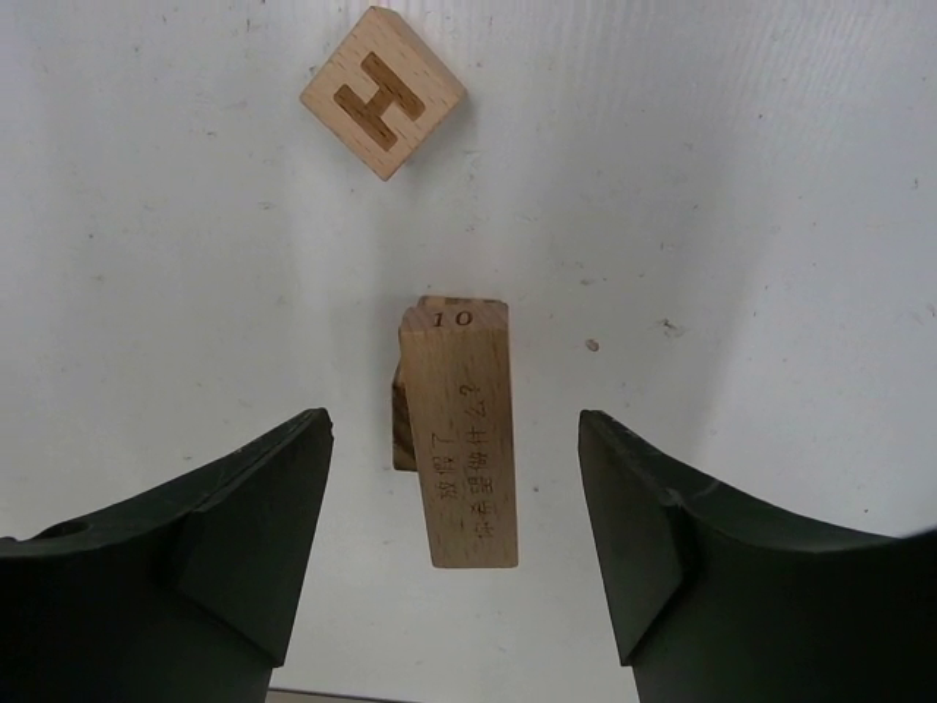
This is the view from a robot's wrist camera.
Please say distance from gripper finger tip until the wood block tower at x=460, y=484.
~16 millimeters
